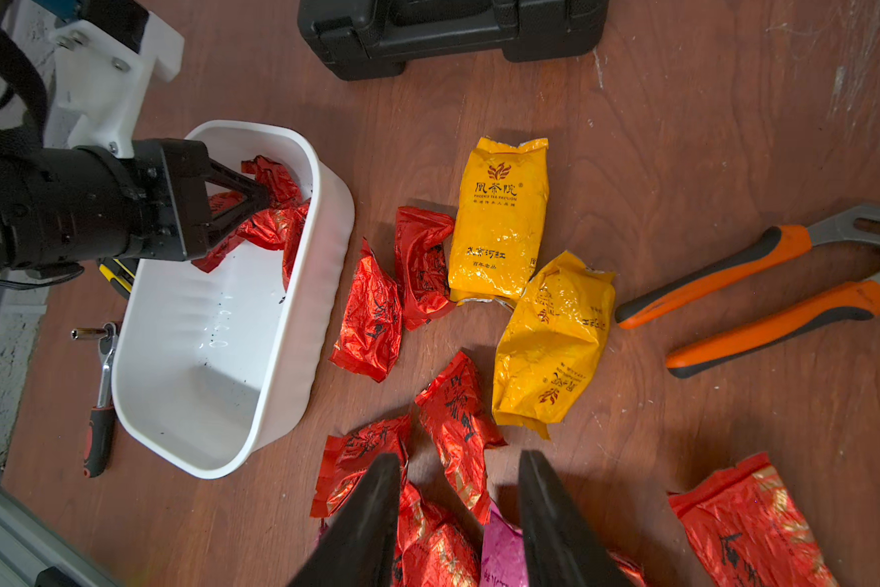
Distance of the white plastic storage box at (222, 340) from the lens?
327 mm.

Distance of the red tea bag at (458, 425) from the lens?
202 mm.

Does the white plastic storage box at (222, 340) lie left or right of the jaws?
Left.

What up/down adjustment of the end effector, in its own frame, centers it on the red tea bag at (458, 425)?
Down: 74 mm.

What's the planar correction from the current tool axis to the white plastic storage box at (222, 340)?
Left: 235 mm; down: 105 mm.

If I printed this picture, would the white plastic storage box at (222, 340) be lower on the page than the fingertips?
No.

